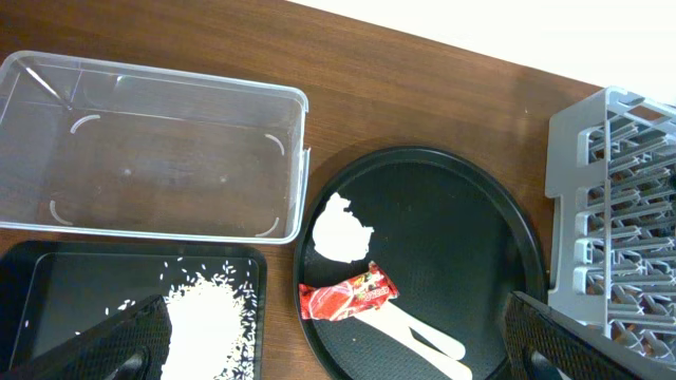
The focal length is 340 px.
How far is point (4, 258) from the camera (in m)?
0.36
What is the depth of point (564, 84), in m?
0.64
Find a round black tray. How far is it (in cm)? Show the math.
Location: (454, 247)
Edge pixels: (312, 207), (544, 298)
Apparent size = sqrt((544 - 312)^2 + (298 - 207)^2) = 249 px
Physical size ≈ 36.1 cm
Depth = focal length * physical size / apparent size = 340 * 36.1 / 249 = 49.3 cm
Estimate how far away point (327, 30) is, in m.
0.57
